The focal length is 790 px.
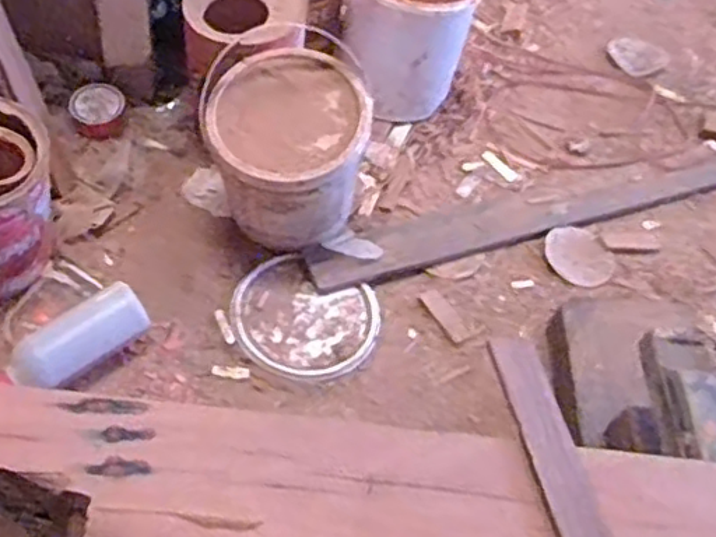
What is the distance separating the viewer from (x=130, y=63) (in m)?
1.095

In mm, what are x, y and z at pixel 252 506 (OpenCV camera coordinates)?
(-74, 162, 544)

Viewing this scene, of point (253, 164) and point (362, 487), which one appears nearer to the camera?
point (362, 487)

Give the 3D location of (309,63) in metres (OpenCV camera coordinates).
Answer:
(-0.059, -0.245, 0.933)

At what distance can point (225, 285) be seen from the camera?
1.004m

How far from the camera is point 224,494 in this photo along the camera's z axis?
54.6 centimetres

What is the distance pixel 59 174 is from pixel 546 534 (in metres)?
0.780

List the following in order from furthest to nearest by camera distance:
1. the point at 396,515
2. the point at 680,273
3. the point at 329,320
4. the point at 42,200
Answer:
the point at 680,273 > the point at 329,320 > the point at 42,200 > the point at 396,515

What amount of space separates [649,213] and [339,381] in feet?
1.688

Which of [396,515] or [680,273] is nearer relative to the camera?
[396,515]

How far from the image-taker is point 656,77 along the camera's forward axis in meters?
1.309

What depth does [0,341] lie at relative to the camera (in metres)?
0.903

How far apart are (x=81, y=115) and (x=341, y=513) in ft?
2.395

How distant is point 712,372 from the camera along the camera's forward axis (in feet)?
2.436

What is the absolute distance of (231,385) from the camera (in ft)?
3.007

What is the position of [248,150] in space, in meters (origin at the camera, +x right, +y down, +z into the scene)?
(-0.127, -0.135, 0.889)

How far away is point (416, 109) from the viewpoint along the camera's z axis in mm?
1158

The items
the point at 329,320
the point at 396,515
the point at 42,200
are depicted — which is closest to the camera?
the point at 396,515

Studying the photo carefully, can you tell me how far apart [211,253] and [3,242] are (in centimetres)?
27.2

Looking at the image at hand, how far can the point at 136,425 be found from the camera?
0.574 meters

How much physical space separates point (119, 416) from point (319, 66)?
51.4 centimetres

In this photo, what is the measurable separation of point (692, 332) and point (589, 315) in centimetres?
19.3
